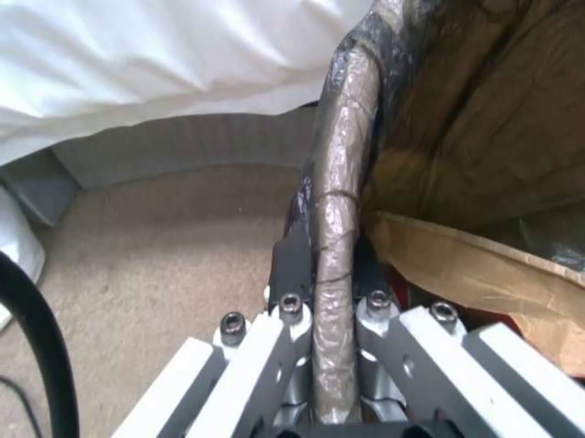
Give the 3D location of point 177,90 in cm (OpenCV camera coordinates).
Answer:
(-14.6, -12.5, 38.1)

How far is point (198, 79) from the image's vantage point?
0.37 meters

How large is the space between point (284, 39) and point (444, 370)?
0.32 meters

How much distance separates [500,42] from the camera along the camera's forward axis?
15.9 cm

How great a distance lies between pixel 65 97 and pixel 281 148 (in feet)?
1.18

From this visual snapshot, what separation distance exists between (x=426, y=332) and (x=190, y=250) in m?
0.54

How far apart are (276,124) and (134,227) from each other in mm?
323

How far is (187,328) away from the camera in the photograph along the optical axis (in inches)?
19.88

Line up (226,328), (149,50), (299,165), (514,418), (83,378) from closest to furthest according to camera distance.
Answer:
1. (514,418)
2. (226,328)
3. (149,50)
4. (83,378)
5. (299,165)

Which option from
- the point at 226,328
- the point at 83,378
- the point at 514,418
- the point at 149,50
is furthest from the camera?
the point at 83,378

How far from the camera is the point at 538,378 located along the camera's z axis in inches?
2.67

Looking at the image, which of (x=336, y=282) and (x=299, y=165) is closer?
(x=336, y=282)

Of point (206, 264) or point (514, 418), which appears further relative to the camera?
point (206, 264)

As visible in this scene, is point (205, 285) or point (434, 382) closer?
point (434, 382)

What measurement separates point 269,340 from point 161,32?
0.32 meters

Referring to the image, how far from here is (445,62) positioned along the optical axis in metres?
0.16

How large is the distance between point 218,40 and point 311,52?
10.5cm

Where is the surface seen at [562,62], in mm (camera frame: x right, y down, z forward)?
(143, -62, 155)

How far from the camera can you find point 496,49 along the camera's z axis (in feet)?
0.52

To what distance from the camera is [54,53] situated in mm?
321

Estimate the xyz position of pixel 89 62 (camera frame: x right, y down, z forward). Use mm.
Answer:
(-224, -131, 329)

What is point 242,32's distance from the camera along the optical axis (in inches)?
12.95

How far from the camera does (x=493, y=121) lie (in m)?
0.18
